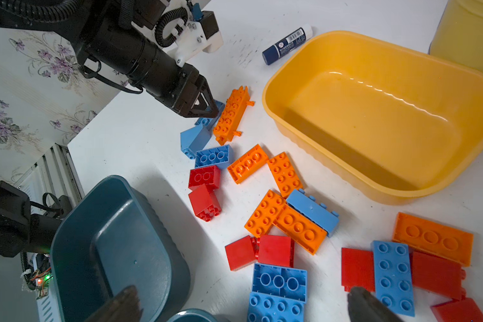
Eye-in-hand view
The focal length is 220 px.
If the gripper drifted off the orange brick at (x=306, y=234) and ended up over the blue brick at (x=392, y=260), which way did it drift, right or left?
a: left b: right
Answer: b
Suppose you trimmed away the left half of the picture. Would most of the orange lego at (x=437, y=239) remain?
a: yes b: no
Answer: a
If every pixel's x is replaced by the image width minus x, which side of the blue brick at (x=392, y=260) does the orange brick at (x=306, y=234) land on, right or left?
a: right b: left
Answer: a
